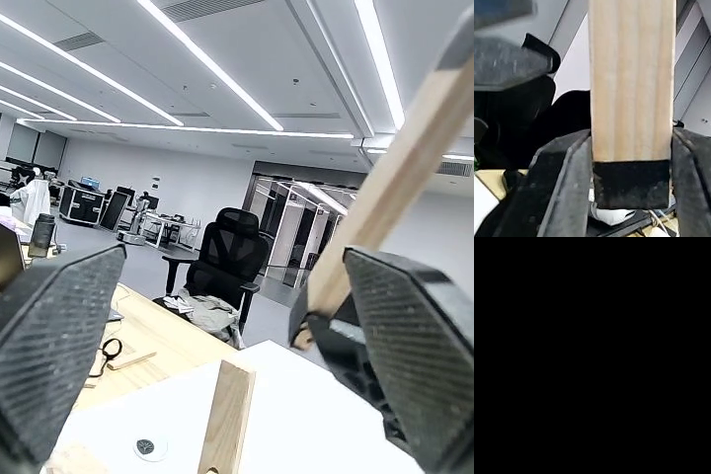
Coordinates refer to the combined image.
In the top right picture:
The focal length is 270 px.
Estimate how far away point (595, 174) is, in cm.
9.9
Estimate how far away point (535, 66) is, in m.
0.164
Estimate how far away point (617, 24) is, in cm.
9.0
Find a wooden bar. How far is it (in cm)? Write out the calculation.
Pixel: (630, 21)
Edges: (589, 48), (673, 48)
Size in the image = 673 - 589 = 84 px
True size ~ 2.8 cm
Depth = focal length * true size / size in the image = 270 * 2.8 / 84 = 9.0 cm
